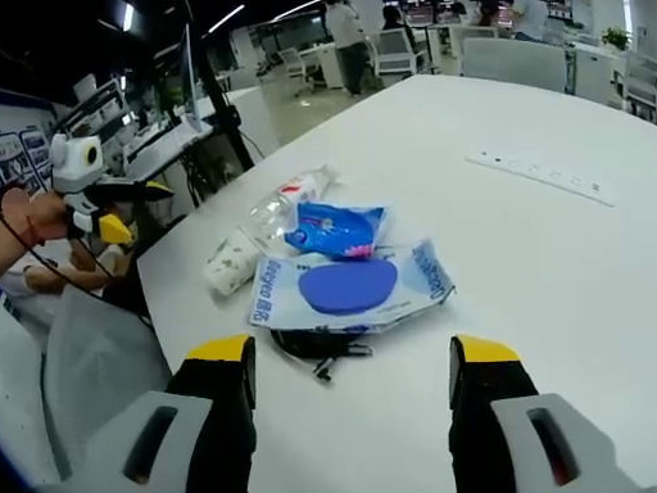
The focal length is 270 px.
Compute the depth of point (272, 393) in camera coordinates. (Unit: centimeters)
25.1 centimeters.
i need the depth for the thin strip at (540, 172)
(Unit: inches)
13.5 inches.
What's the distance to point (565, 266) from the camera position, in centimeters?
23.1 centimeters.
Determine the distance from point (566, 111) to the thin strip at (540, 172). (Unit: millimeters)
401 millimeters.
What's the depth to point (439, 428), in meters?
0.183 meters.
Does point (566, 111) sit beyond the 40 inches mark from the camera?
No.
